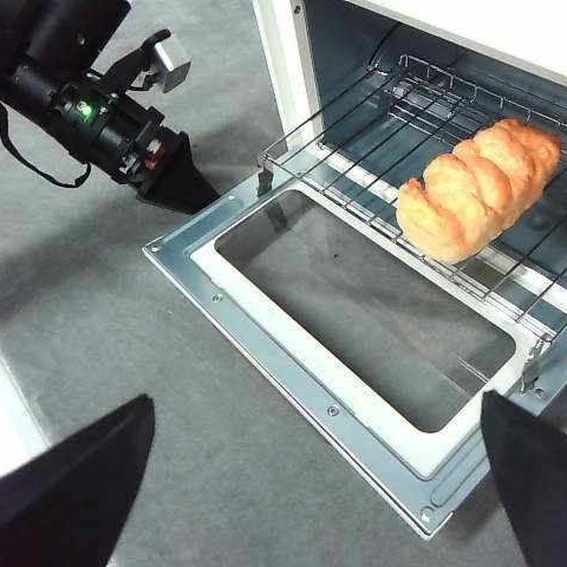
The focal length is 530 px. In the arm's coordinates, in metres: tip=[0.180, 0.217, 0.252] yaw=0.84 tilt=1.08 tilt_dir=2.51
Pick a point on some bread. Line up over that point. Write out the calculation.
Bread: pixel (478, 190)
Going straight down, the gripper lands: below the picture
Offset right in the picture ≈ 0.076 m
Offset up in the picture ≈ 0.181 m
Picture right, in the arm's axes = (cos(yaw), sin(yaw)) = (cos(0.84), sin(0.84)) = (0.667, 0.745)
Picture up, in the arm's axes = (-sin(yaw), cos(yaw)) = (-0.745, 0.667)
Move = offset right × picture right + offset up × picture up = 0.076 × (0.667, 0.745) + 0.181 × (-0.745, 0.667) = (-0.084, 0.177) m
New position = tip + move = (0.180, 0.217) + (-0.084, 0.177) = (0.096, 0.394) m
Length of the move = √((-0.084)² + 0.177²) = 0.196 m
Already lined up (within 0.02 m)? 0.196 ≥ 0.02, so no
